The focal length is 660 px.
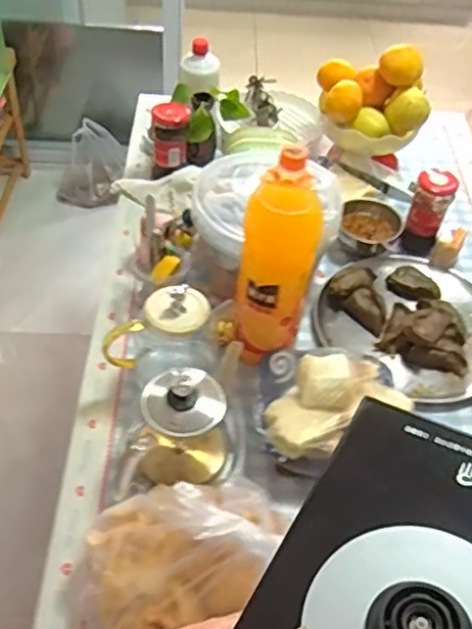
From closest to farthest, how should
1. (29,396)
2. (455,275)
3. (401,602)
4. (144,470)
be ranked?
(401,602) → (144,470) → (455,275) → (29,396)

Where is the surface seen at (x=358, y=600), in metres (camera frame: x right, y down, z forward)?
(0.072, 0.168, 0.378)

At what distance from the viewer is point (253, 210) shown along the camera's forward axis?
77.2 cm

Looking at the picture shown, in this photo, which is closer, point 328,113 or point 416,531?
point 416,531

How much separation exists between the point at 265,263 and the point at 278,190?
3.87 inches

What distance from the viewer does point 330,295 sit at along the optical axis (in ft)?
3.351

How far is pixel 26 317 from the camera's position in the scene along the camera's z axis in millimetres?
1987

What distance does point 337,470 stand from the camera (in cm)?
42.2

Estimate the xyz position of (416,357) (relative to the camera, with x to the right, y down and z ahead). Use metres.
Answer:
(0.261, 0.062, 0.951)

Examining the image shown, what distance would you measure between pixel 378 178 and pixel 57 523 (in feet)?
2.614

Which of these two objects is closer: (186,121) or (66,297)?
(186,121)

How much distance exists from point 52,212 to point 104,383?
1.472m

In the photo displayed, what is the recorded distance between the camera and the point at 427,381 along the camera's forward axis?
3.113 feet

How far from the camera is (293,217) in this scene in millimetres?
761

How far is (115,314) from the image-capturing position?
0.984 meters

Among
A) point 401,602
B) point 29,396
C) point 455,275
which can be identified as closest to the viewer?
point 401,602

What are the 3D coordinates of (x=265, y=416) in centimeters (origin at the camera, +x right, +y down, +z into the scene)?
(3.8, 12.9, 82.3)

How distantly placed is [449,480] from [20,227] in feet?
6.556

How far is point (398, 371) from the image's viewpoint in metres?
0.967

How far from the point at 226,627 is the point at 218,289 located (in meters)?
0.699

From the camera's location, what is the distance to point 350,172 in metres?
1.192

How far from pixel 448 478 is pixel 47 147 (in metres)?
2.183
